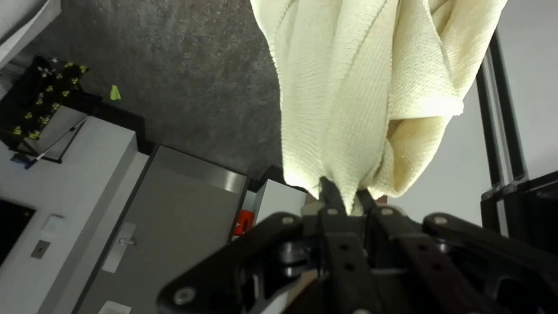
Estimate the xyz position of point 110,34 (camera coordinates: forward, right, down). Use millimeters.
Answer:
(2123, -1129, -819)

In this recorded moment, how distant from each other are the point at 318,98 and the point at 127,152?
3.05 meters

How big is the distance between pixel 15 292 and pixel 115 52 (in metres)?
1.75

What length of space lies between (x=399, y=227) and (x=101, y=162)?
3012mm

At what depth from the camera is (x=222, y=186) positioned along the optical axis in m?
3.38

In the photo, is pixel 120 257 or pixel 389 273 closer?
pixel 389 273

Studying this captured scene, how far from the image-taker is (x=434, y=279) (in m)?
0.08

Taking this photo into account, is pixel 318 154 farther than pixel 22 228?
No

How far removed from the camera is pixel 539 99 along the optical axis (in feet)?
2.44

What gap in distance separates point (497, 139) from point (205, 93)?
2048 millimetres

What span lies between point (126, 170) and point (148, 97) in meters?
0.85

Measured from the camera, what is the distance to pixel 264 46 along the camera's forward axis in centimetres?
192.5

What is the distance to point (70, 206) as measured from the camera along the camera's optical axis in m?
2.46

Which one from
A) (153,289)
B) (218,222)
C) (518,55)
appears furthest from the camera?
(218,222)

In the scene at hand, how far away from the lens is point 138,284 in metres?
2.73

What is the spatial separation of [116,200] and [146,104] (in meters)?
0.97

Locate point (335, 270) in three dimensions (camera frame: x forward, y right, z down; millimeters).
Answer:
(87, 15, 31)

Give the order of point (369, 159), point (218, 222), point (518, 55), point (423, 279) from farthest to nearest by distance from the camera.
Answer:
point (218, 222) → point (518, 55) → point (369, 159) → point (423, 279)

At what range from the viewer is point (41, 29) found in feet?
6.11

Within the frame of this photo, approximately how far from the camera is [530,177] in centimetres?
69.3

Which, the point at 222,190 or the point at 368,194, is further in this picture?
the point at 222,190

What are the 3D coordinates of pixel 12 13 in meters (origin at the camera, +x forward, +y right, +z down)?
(1.688, -1.410, -0.759)

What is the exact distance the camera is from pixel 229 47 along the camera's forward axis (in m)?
2.00
